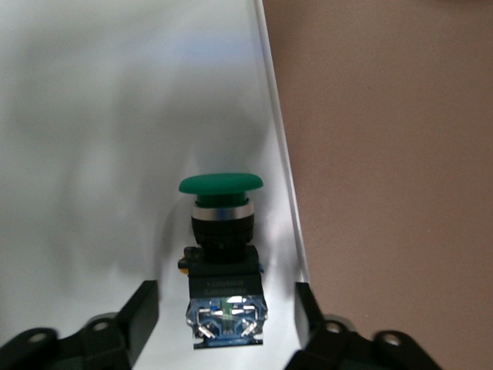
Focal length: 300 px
### gap between jaw tips and the green-capped button? Roughly is fine. Don't use digits.
Sixty-five millimetres

